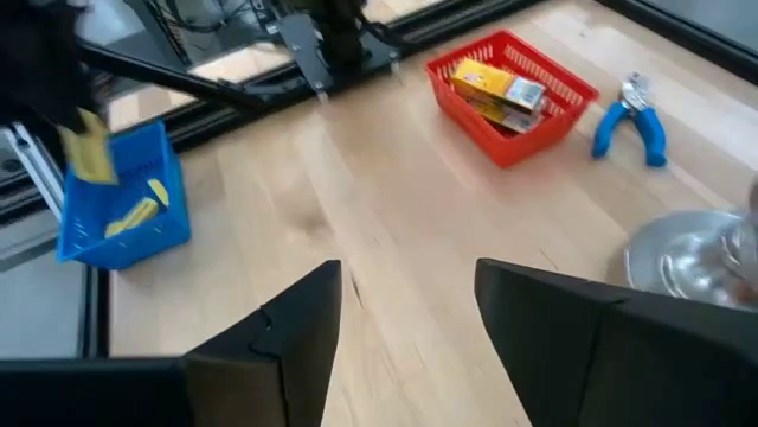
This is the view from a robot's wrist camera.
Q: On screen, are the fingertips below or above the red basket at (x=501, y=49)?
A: below
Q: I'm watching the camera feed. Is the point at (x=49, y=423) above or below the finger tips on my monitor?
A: below
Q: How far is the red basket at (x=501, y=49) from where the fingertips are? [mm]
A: 430 millimeters
